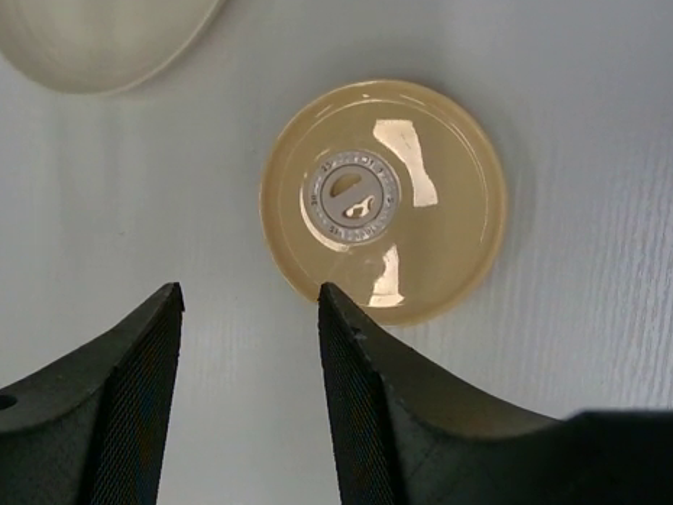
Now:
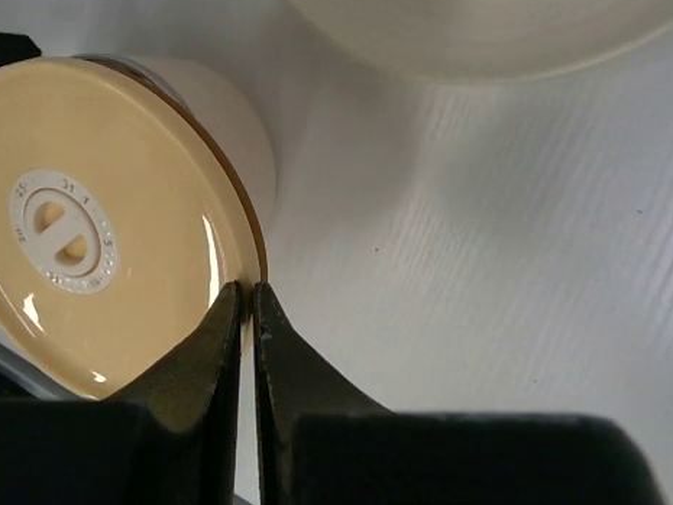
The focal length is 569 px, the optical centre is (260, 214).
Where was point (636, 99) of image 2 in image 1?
[236, 76]
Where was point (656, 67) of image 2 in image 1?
[239, 54]
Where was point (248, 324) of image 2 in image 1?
on the gripper
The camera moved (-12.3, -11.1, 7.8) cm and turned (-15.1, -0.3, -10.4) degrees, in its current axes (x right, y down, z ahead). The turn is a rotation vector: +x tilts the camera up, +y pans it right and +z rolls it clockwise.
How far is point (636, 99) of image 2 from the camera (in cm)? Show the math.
In image 1: (236, 76)
Lens distortion: small
Corrected for the turn = (236, 76) rotated by (15.1, 0.3, 10.4) degrees = (279, -99)
Shift in x = 279 - 636 = -357 px
Pixels from centre = 279 - 260 = 19 px
Depth = (focal length * move right - pixels from centre * move ahead) / shift = (569 * (-12.3) - 19 * 7.8) / (-357) = (-6998.7 - 148.2) / (-357) = -7146.9 / (-357) = 20.0 cm
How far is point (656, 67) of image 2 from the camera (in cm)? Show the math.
In image 1: (239, 54)
Lens distortion: small
Corrected for the turn = (239, 54) rotated by (15.1, 0.3, 10.4) degrees = (287, -125)
Shift in x = 287 - 656 = -369 px
Pixels from centre = 287 - 260 = 27 px
Depth = (focal length * move right - pixels from centre * move ahead) / shift = (569 * (-12.3) - 27 * 7.8) / (-369) = (-6998.7 - 210.6) / (-369) = -7209.3 / (-369) = 19.5 cm
